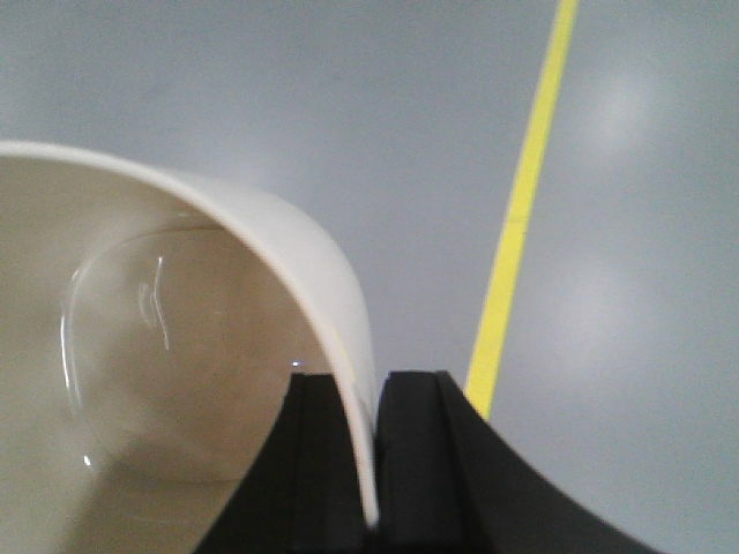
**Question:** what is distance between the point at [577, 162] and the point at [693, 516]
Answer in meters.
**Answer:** Roughly 0.873 m.

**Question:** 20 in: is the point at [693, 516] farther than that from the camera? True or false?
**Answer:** True.

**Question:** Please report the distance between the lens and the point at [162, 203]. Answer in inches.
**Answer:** The camera is 6.2 in from the point at [162, 203].

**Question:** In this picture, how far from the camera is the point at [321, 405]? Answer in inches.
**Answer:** Roughly 4.0 in.

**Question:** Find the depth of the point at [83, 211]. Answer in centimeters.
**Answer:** It's about 15.4 cm away.

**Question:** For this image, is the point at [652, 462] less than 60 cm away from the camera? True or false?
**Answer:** False.

